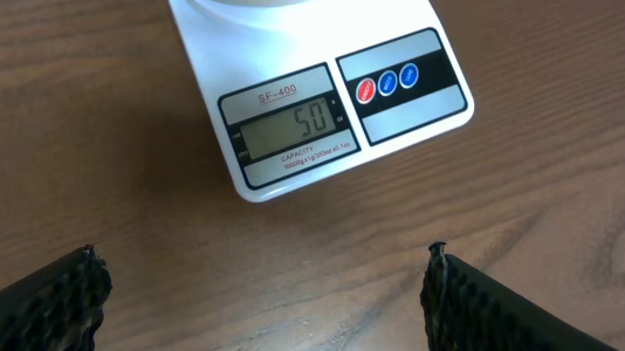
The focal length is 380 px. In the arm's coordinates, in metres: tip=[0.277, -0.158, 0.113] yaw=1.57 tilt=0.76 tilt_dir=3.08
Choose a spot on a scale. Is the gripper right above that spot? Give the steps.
Scale: at (331, 82)
Spot straight below the gripper: (252, 265)
Gap right in the picture ≈ 0.043 m
Gap up in the picture ≈ 0.103 m
Picture right, in the arm's axes = (cos(yaw), sin(yaw)) = (cos(1.57), sin(1.57)) = (0.001, 1.000)
Picture up, in the arm's axes = (-sin(yaw), cos(yaw)) = (-1.000, 0.001)
Move = gap right * picture right + gap up * picture up = 0.043 * (0.001, 1.000) + 0.103 * (-1.000, 0.001) = (-0.103, 0.043) m
New position = tip + move = (0.277, -0.158) + (-0.103, 0.043) = (0.174, -0.115) m
Distance to move = sqrt((-0.103)^2 + 0.043^2) = 0.112 m
Lined up (within 0.02 m)? 0.112 >= 0.02, so no
